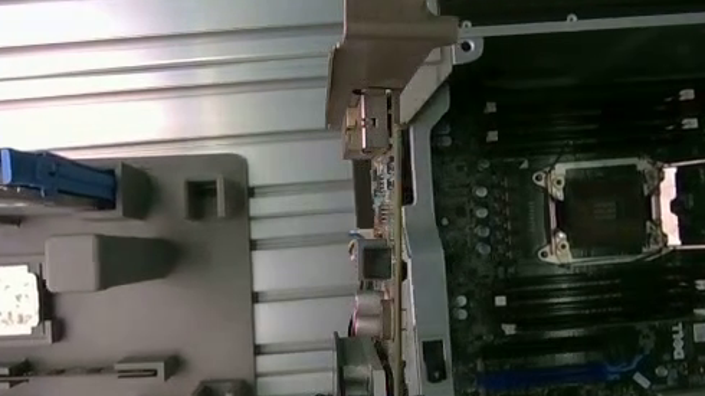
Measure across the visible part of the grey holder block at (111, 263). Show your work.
Physical size ≈ 2.7 cm
Edge pixels: (111, 236), (111, 287)
Apparent size = 287 − 236 = 51 px
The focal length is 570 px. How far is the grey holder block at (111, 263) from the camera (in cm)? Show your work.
Depth = focal length × physical size ÷ apparent size = 570 × 2.7 ÷ 51 = 30.2 cm
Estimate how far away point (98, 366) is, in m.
0.421
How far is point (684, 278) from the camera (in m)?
0.414
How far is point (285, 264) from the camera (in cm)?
43.0
